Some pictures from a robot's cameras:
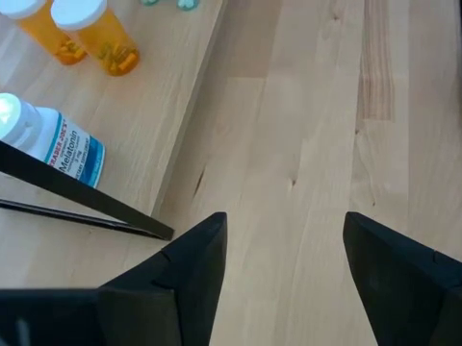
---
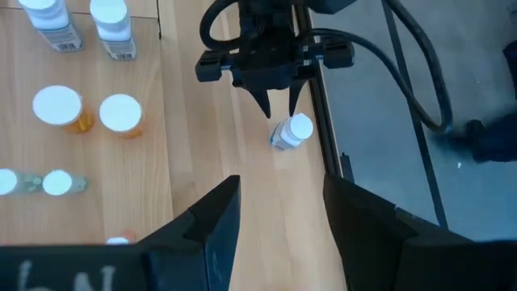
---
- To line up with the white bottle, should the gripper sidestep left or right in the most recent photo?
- Left.
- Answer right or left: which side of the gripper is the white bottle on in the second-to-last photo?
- Left.
